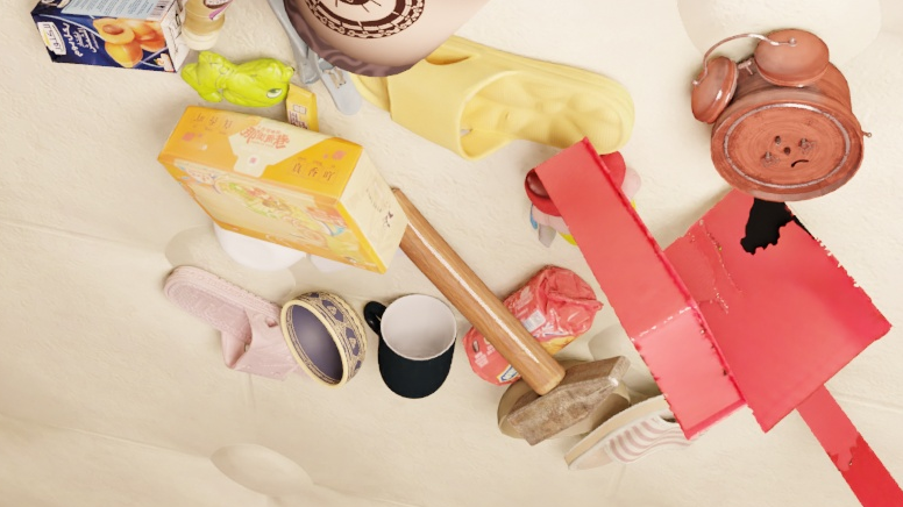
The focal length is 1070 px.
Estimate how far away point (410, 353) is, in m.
1.16
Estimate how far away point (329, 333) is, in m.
1.19
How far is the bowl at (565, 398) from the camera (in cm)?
121.0
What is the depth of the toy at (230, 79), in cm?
97.9
